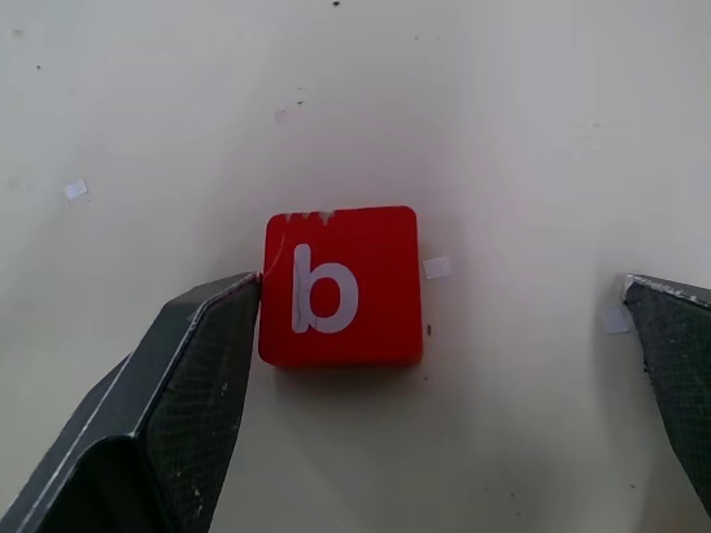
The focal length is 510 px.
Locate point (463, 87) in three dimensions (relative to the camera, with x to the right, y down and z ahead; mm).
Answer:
(27, -44, 126)

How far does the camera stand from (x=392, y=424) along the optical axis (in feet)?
0.319

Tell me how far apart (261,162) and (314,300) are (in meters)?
0.045

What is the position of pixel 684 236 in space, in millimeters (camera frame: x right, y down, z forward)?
(69, -6, 106)

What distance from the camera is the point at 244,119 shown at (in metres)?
0.129

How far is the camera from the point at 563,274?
0.347 feet

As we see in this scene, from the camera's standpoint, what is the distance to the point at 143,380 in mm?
63

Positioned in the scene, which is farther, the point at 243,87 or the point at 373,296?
the point at 243,87

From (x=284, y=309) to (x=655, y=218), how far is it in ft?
0.264

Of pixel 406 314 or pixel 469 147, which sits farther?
pixel 469 147

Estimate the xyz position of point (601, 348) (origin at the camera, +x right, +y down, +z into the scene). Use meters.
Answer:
(0.048, 0.016, 0.099)

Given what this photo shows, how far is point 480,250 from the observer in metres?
0.109

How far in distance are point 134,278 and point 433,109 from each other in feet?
0.266

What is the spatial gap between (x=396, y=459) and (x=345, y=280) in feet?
0.113

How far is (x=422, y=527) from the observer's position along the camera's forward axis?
0.090 meters

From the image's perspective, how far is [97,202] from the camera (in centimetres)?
12.4

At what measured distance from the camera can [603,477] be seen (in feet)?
0.297

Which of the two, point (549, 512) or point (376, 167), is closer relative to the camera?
point (549, 512)

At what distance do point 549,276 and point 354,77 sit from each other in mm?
70

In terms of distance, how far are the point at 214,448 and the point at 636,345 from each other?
80 millimetres

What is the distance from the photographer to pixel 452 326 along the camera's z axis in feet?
0.341
